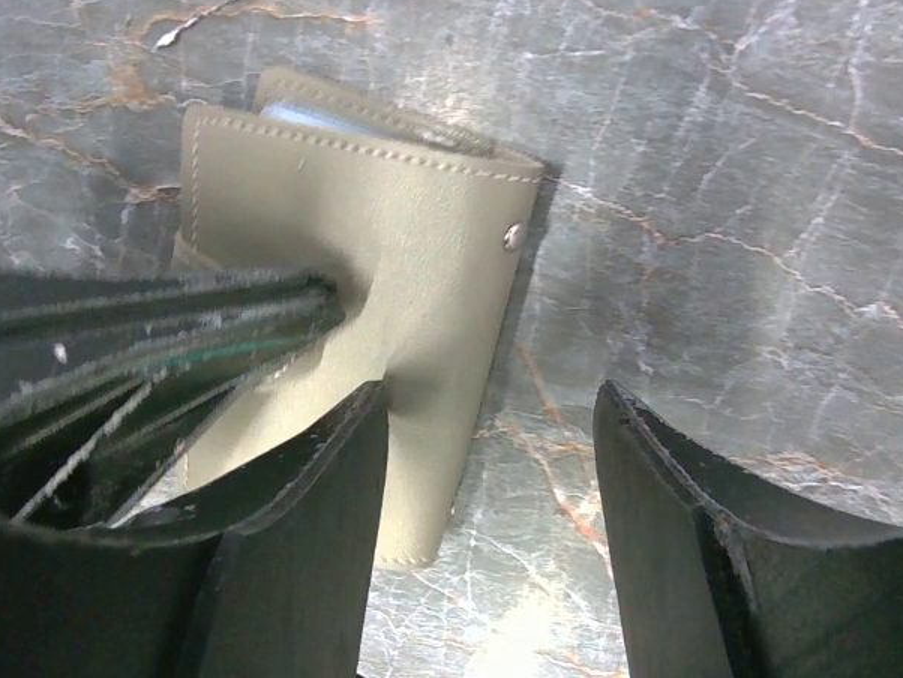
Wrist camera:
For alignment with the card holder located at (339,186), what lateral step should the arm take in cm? 3.3 left
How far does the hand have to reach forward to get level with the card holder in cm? 3.0
